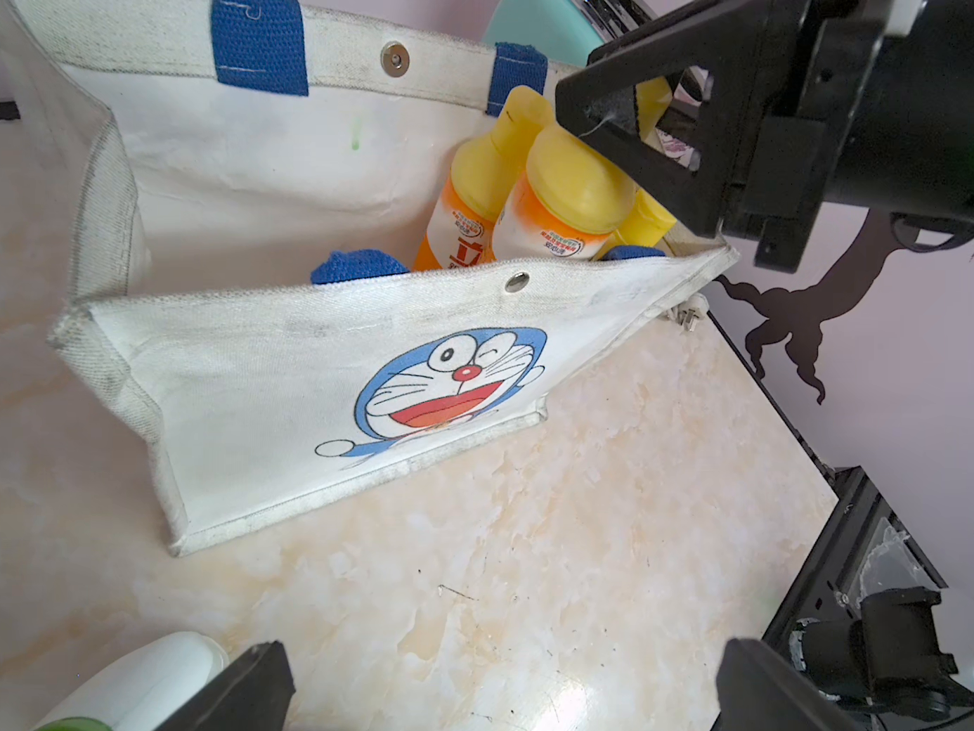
What would it take, sideways and vertically, for the arm to point at the shopping bag at (258, 380)?

Left 9.2cm and up 1.4cm.

Ignoring left-right and up-down, how far ahead of the fingers along the tool axis is the shopping bag at (258, 380)?

10.3cm.

